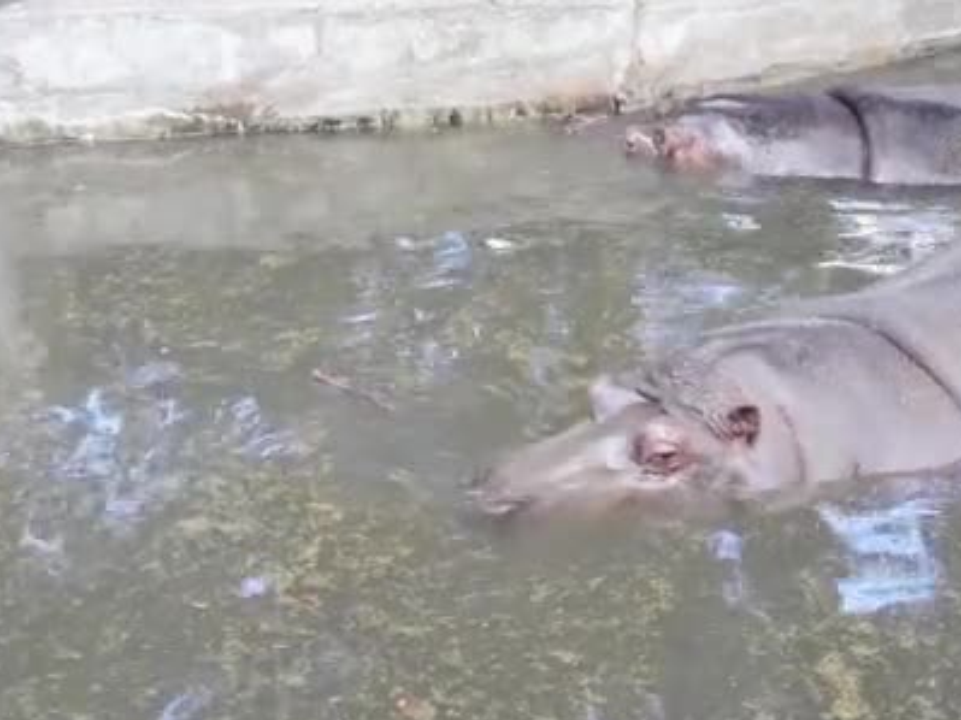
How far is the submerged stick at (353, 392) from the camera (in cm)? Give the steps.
Edges: (311, 370), (395, 408)
Actual size: about 27.3 cm
Apparent size = sqrt((395 - 311)^2 + (408 - 370)^2) = 92 px
Focal length: about 1650 px
Distance from the camera = focal length * actual size / apparent size = 1650 * 27.3 / 92 = 489.6 cm
